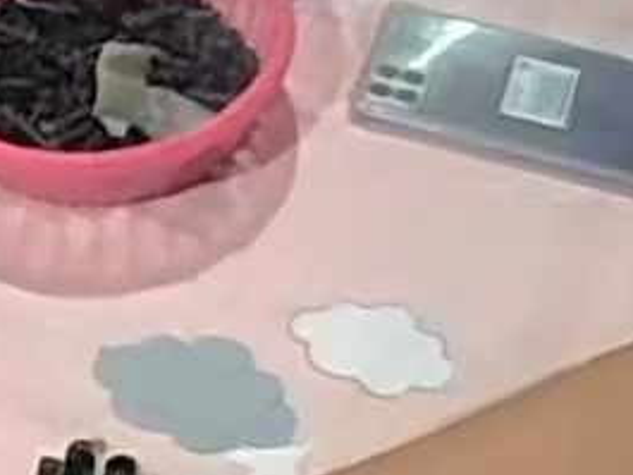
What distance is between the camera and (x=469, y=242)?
2.116 ft

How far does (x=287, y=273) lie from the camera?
623 mm

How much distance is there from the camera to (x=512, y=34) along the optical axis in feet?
2.34

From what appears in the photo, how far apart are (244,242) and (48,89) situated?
0.11 m

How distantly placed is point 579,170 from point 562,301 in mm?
77

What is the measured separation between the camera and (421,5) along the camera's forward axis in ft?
2.44

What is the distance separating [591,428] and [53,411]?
25.5cm

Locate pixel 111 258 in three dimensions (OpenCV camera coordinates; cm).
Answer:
(-8.3, 0.9, 62.9)

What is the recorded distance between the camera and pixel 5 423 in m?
0.58

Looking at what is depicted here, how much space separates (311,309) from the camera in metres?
0.61

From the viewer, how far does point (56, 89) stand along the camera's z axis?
2.183ft

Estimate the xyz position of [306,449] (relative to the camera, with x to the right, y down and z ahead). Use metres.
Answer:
(-0.003, 0.080, 0.575)

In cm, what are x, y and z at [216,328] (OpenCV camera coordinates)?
(-3.9, 3.6, 60.5)

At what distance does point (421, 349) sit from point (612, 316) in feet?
0.27

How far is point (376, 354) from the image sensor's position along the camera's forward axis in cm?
60.4

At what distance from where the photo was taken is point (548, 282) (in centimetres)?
63.3

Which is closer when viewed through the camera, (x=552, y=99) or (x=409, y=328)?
(x=409, y=328)

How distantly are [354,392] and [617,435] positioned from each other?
212 millimetres

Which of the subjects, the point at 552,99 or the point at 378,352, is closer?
the point at 378,352
